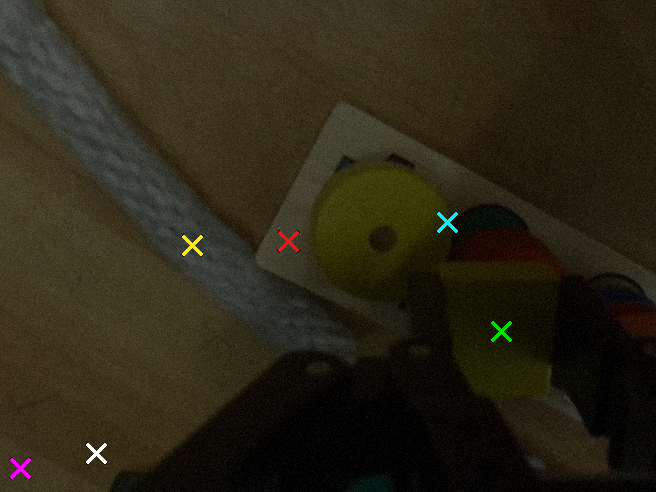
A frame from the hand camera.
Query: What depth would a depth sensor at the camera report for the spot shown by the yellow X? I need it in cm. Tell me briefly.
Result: Maybe 19.3 cm.
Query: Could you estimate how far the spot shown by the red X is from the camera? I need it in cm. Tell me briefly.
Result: About 19.8 cm.
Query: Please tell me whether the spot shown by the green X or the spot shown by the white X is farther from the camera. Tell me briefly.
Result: My answer is the spot shown by the white X.
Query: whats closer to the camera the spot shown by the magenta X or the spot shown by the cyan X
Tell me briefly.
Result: Pretty sure it's the spot shown by the cyan X.
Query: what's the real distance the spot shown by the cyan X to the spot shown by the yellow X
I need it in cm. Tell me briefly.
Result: Roughly 7.0 cm.
